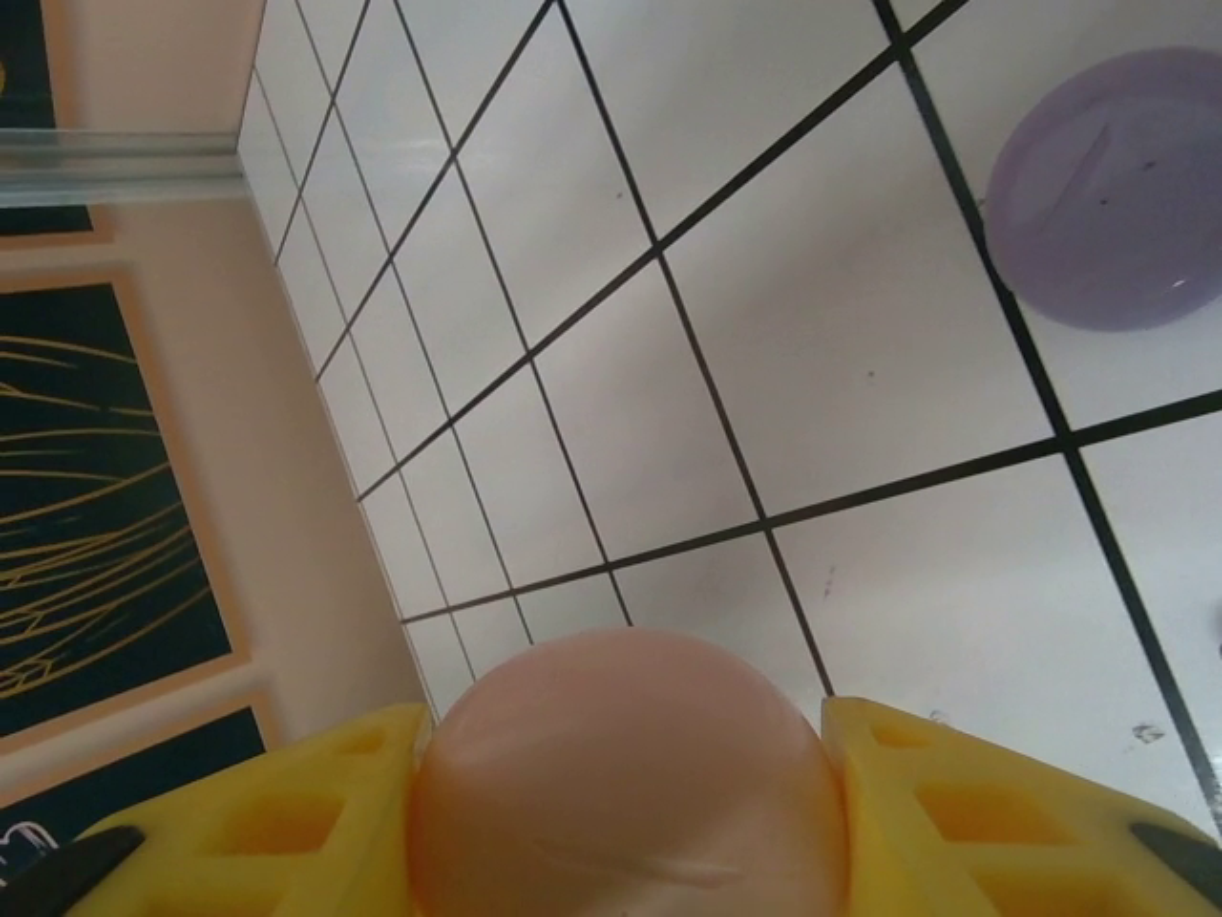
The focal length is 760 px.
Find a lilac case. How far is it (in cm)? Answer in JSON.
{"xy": [1127, 191], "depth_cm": 13.2}
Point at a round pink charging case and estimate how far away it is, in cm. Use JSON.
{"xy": [627, 784], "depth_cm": 7.7}
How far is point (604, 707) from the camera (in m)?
0.080
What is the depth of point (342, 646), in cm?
61.3
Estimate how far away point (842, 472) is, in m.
0.221
